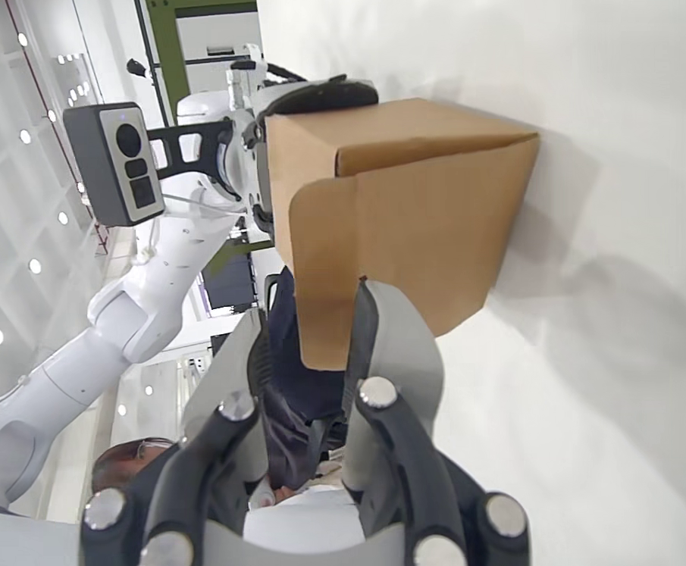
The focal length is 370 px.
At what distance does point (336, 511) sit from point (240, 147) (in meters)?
0.43

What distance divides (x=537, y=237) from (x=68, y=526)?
534 millimetres

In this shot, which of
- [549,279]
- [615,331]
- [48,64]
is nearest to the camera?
[615,331]

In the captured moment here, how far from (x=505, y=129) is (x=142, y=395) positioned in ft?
20.60

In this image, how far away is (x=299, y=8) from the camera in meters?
0.34

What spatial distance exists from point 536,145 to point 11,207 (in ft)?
20.71

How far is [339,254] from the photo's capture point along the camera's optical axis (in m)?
0.12

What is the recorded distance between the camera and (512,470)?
0.633 feet

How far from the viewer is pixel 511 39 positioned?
13.5 centimetres

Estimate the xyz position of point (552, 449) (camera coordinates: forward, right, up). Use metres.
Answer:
(0.159, 0.095, -0.074)

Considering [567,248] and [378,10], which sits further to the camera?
[378,10]

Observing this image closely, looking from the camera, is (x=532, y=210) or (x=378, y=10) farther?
(x=378, y=10)

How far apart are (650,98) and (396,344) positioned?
9.4cm

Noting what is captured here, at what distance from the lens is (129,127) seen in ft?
0.65

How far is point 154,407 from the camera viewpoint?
514.7 cm

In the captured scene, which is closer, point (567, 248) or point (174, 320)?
point (567, 248)

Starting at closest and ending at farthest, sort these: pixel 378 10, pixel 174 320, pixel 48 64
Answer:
1. pixel 378 10
2. pixel 174 320
3. pixel 48 64

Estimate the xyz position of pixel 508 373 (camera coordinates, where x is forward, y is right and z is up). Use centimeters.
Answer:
(18.0, 8.2, -4.4)

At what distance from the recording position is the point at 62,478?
3754mm

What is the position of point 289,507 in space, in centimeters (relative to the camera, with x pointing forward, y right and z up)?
(44.7, -7.0, -29.2)

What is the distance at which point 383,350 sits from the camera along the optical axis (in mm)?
95

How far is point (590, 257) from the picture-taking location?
12.4 centimetres

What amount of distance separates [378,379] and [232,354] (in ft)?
0.14
